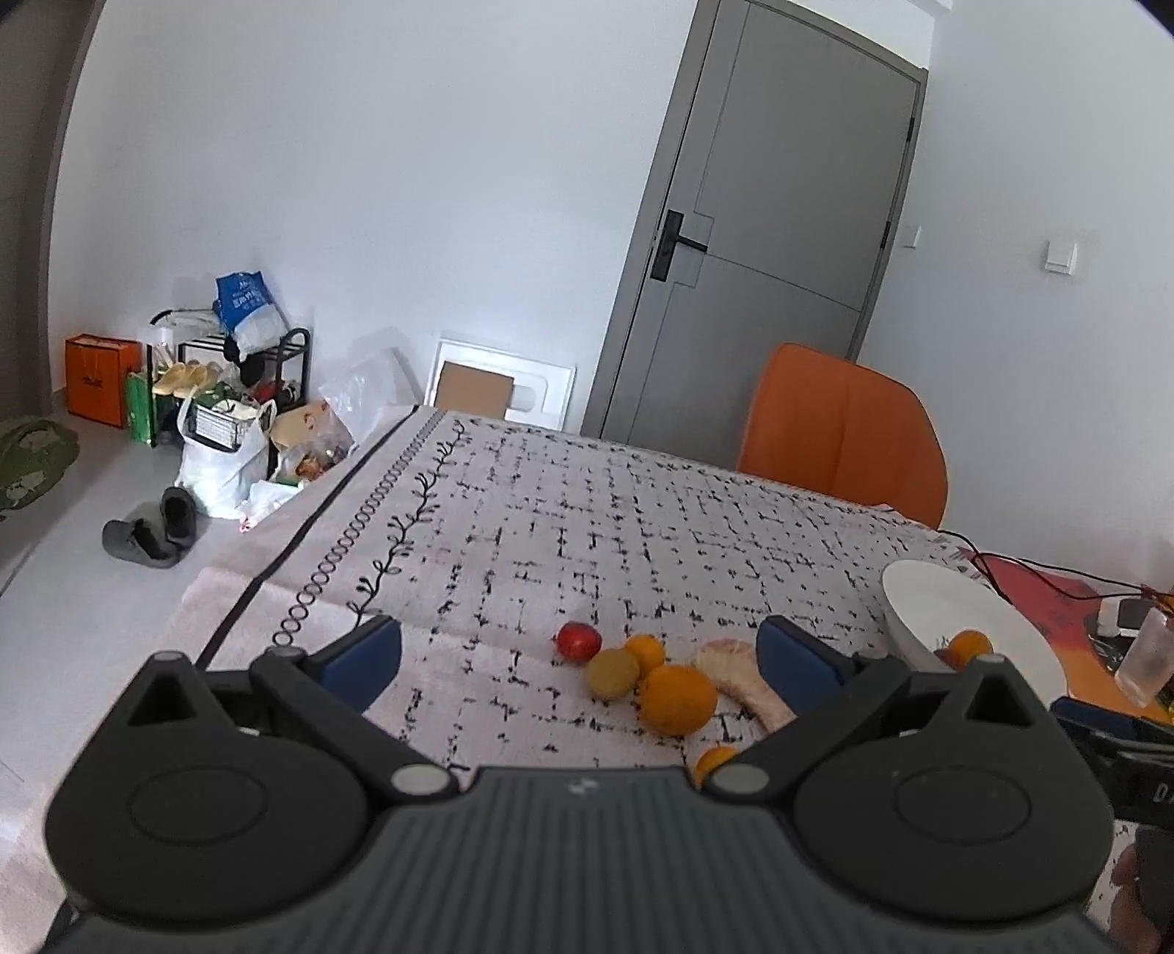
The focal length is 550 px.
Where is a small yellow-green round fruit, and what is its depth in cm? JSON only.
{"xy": [613, 671], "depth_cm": 26.5}
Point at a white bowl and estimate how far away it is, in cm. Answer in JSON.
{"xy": [931, 601], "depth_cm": 41.6}
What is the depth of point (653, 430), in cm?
186.7
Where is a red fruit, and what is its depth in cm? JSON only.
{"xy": [577, 641], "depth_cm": 28.1}
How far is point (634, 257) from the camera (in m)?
1.62
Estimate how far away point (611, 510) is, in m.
0.46
